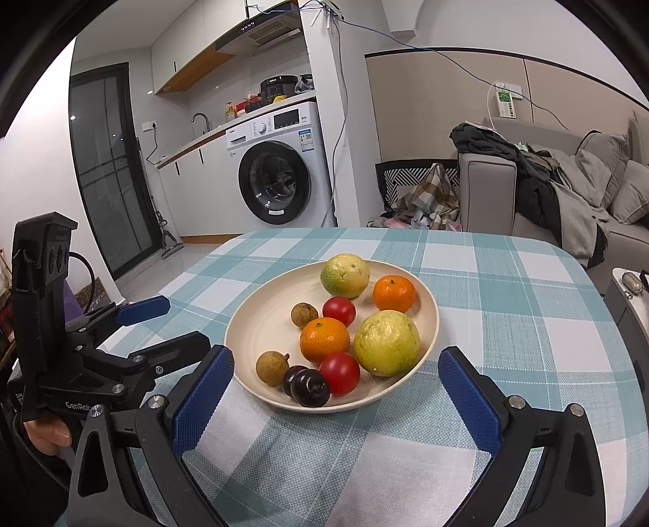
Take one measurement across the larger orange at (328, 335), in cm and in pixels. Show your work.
True span ≈ 4.0 cm
Endpoints: (300, 348), (346, 328)
Span in pixels = √((346 - 300)² + (348 - 328)²) = 50 px
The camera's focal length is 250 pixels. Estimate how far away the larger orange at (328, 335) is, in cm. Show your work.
Distance = focal length · true span / span in pixels = 250 · 4.0 / 50 = 20.0 cm
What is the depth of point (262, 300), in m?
0.274
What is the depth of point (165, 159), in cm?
163.2
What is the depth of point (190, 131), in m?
1.900
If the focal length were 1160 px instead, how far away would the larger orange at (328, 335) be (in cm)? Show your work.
Distance = focal length · true span / span in pixels = 1160 · 4.0 / 50 = 92.8 cm
